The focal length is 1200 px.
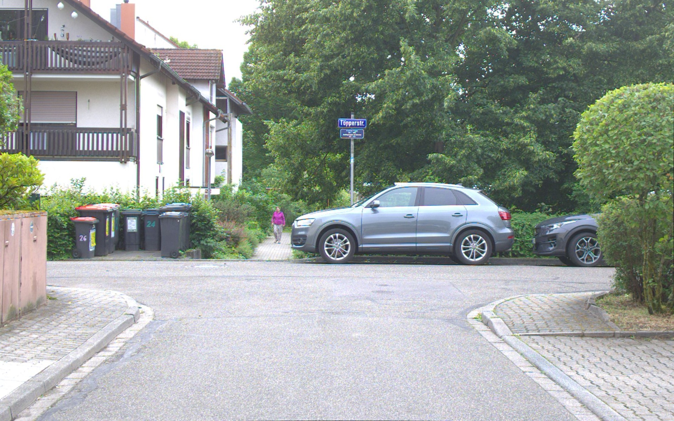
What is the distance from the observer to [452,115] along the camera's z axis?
26141mm

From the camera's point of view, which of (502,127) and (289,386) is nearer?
(289,386)

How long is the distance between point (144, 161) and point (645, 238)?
27.8 metres

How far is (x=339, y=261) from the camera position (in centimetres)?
2281

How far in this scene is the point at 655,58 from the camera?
90.6 feet

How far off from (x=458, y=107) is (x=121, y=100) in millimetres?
18379

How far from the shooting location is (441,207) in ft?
75.1

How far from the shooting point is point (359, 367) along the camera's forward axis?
32.8 ft

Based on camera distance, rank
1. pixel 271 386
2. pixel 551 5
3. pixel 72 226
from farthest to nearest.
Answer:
pixel 551 5 > pixel 72 226 > pixel 271 386

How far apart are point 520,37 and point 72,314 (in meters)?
15.5

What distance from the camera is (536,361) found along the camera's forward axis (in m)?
10.7

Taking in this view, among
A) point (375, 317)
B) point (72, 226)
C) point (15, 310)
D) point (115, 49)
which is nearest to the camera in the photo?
point (15, 310)

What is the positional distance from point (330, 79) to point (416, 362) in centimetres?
1698

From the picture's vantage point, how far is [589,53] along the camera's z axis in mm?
29789

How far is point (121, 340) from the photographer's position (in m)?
11.9

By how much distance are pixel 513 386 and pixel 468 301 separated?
6.82m

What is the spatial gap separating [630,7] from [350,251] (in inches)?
366

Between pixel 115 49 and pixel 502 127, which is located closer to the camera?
pixel 502 127

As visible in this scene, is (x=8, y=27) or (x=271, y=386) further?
(x=8, y=27)

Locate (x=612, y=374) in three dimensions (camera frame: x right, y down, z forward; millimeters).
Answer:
(2339, 1410, 10153)

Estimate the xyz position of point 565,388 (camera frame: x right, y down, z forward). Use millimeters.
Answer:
(1787, 1401, 9304)

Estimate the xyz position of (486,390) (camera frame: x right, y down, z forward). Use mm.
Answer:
(1150, 1387, 9110)

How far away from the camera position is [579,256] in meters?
22.7
